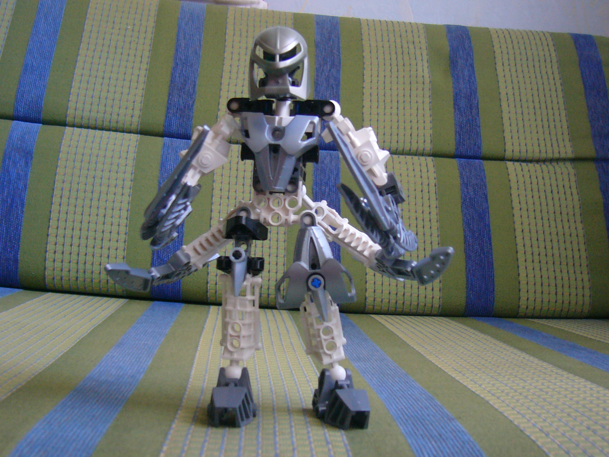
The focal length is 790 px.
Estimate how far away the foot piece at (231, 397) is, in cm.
39.2
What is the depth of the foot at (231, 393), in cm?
39.2
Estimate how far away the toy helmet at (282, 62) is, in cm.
39.3
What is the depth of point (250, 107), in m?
0.40
